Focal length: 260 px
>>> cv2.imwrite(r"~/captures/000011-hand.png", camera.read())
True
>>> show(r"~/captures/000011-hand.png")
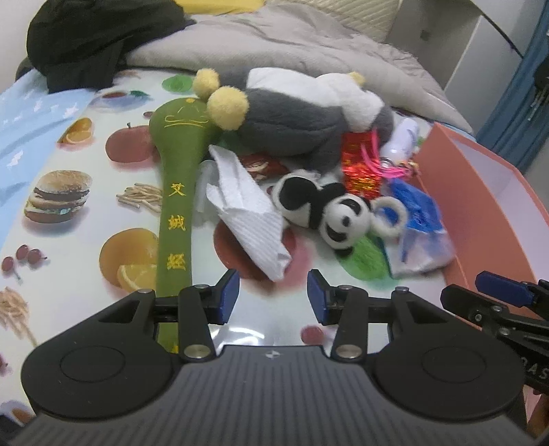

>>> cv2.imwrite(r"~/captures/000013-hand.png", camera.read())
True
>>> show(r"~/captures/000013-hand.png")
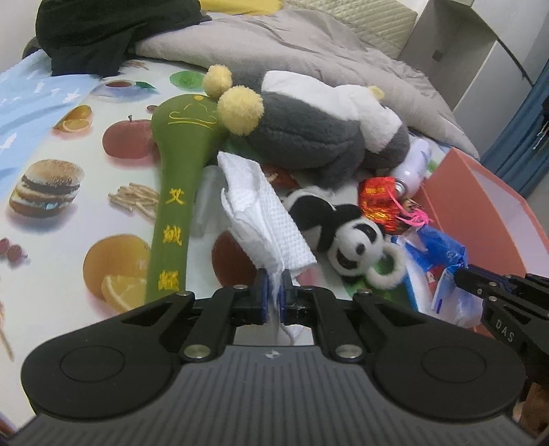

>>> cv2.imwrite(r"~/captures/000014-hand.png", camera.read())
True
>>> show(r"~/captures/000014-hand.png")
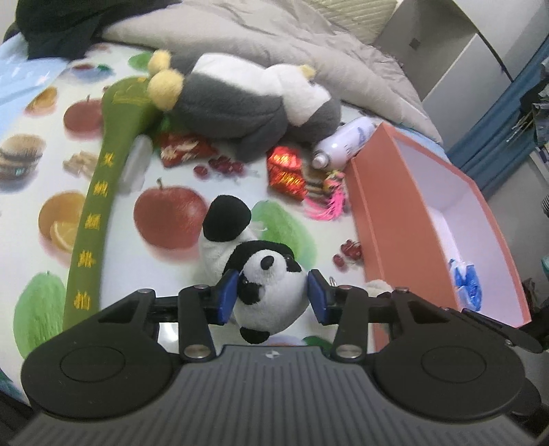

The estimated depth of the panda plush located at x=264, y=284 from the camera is 135 mm.
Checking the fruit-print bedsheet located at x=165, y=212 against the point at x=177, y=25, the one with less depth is the fruit-print bedsheet located at x=165, y=212.
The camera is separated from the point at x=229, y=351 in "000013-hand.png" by 60 mm.
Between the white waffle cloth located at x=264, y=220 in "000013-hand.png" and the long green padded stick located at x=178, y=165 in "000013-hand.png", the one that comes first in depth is the white waffle cloth.
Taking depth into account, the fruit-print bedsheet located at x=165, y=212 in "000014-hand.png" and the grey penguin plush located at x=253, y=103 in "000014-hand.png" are 172 mm apart.
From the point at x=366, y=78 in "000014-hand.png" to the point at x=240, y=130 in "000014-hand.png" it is 508 mm.
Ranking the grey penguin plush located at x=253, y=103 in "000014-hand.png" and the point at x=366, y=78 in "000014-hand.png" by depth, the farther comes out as the point at x=366, y=78 in "000014-hand.png".
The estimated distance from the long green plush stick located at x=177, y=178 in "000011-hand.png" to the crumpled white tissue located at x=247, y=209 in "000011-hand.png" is 79 mm.
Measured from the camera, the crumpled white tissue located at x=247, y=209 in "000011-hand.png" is 231 mm away.
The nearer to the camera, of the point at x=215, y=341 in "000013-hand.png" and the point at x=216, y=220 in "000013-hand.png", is the point at x=215, y=341 in "000013-hand.png".
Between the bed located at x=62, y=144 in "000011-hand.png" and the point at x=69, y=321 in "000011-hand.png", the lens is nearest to the point at x=69, y=321 in "000011-hand.png".
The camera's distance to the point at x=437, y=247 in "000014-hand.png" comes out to 223 mm.
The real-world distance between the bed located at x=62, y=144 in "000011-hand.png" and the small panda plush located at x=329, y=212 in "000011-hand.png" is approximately 386 mm.
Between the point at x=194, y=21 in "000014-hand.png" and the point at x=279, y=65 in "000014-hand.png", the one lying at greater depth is the point at x=194, y=21 in "000014-hand.png".
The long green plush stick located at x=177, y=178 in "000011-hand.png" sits 241 mm from the camera.
